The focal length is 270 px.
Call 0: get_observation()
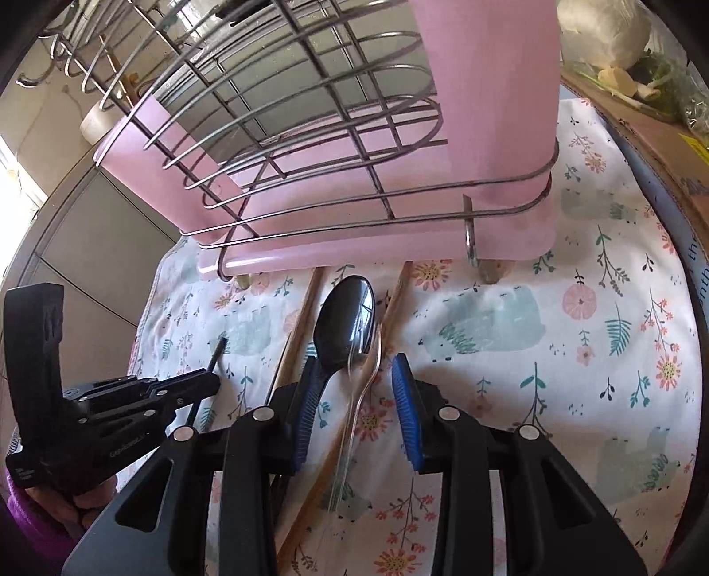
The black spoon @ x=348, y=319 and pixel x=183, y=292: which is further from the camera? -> Farther: pixel x=183, y=292
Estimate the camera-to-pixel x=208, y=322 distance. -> That's 21.2 cm.
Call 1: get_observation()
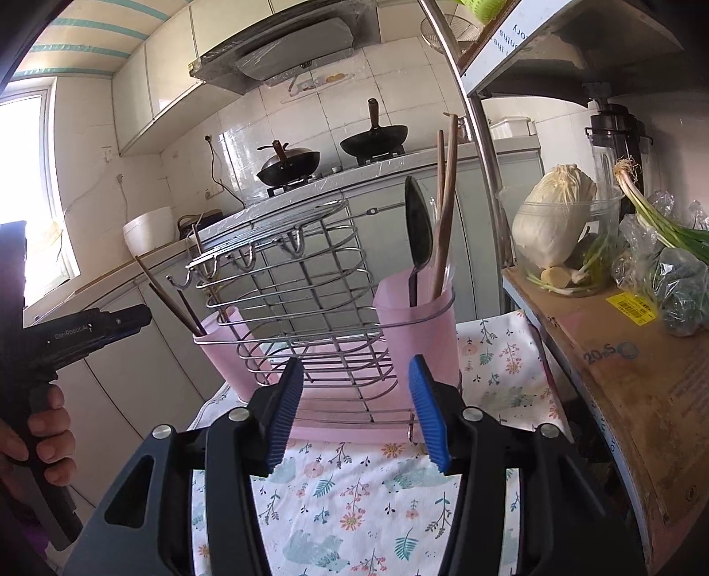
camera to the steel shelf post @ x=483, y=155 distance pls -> 42.4 cm from the camera.
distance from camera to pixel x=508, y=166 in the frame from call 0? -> Estimated at 9.2 cm.
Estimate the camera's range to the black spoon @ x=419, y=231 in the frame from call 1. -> Roughly 13.5 cm.
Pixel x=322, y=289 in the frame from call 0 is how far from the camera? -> 18.0 cm or so.
